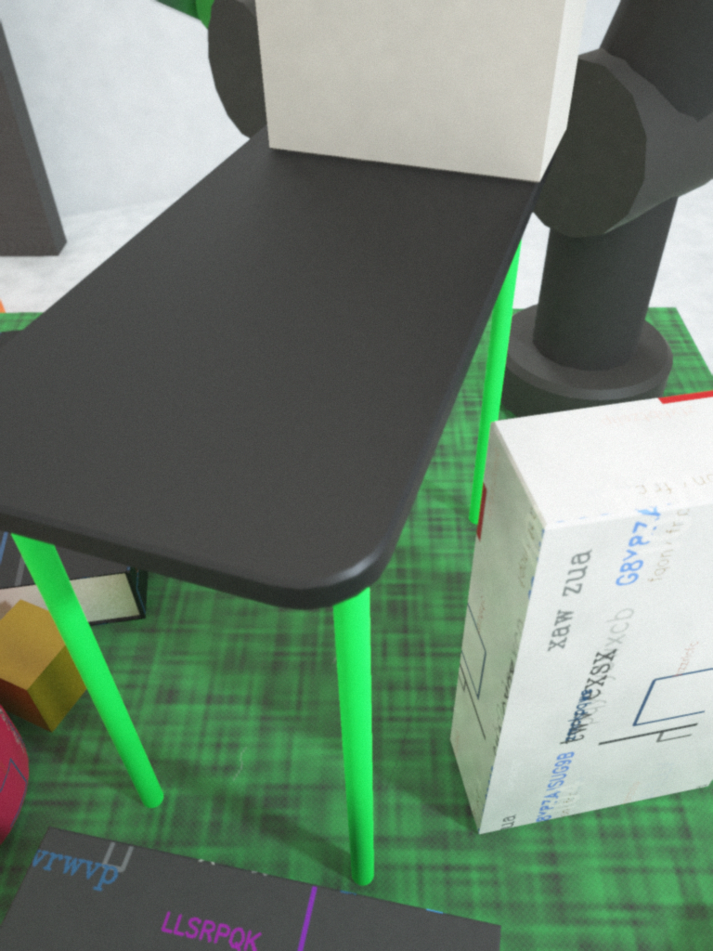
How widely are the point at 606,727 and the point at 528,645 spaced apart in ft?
0.21

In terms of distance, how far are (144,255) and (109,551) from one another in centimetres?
10.8

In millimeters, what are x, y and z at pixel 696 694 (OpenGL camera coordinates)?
(107, -69, -242)

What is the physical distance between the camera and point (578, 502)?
176mm

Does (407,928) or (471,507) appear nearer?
(407,928)

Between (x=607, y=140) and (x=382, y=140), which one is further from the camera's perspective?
(x=607, y=140)

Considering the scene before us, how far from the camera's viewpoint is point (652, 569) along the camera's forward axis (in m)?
0.19

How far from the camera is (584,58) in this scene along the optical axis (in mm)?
334

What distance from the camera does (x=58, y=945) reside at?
0.20 metres

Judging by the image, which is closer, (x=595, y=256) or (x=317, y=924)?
(x=317, y=924)

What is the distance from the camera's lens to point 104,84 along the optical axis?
7.665 ft

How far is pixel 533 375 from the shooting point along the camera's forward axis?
1.435 ft

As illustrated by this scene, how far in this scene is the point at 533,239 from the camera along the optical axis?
7.734 ft

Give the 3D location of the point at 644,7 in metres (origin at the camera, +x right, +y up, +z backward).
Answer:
(0.118, 0.192, -0.315)

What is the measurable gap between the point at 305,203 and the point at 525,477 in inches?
4.61

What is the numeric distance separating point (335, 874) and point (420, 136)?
0.848 feet

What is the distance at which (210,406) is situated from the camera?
167 mm
